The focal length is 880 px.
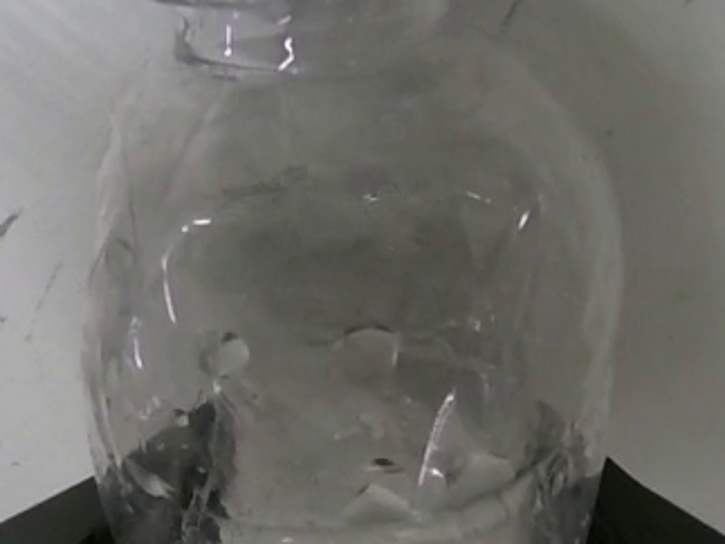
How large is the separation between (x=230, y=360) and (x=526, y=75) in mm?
55

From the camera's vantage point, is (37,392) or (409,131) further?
(37,392)

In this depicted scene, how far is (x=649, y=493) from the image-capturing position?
0.098 metres

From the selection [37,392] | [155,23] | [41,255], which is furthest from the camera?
[37,392]

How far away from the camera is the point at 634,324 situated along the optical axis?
13.7 cm

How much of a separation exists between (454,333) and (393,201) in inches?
0.64

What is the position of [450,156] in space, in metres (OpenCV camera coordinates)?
(0.010, -0.013, 0.103)

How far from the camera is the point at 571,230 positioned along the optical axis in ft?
0.403

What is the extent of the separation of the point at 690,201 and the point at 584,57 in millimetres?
27

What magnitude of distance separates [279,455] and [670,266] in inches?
2.74

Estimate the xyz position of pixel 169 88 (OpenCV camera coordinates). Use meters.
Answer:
(-0.025, -0.024, 0.119)

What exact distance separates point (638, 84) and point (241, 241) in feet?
0.186

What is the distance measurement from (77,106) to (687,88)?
84mm

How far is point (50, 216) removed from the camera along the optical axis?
0.141 m

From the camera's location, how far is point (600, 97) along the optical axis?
0.116 m

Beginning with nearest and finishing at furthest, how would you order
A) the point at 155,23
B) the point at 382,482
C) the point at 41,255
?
the point at 382,482, the point at 155,23, the point at 41,255

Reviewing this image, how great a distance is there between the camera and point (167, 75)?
0.121 m

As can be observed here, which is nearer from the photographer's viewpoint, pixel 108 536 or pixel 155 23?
pixel 108 536

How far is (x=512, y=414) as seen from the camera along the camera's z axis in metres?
0.096

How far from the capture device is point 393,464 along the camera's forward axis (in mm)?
92

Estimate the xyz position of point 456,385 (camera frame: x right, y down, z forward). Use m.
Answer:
(0.010, 0.012, 0.094)

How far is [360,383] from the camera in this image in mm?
92

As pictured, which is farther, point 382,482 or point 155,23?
point 155,23
